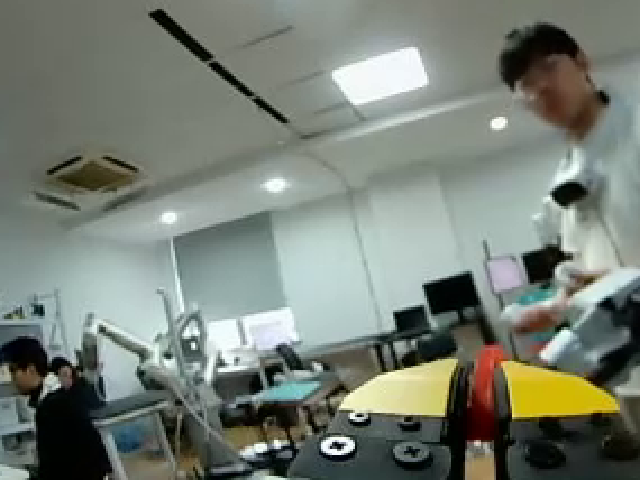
**Question:** how far is the spot at pixel (200, 431) from the spot at pixel (279, 63) in real life
Report lengths in feet.
**Answer:** 7.4

**Question:** Work out whether the spot at pixel (270, 131) or the spot at pixel (279, 63) is the more distant one.
**Answer:** spot at pixel (270, 131)

**Question:** At what distance from the camera does the spot at pixel (200, 431) appear? Report lengths in feet.
**Answer:** 8.7

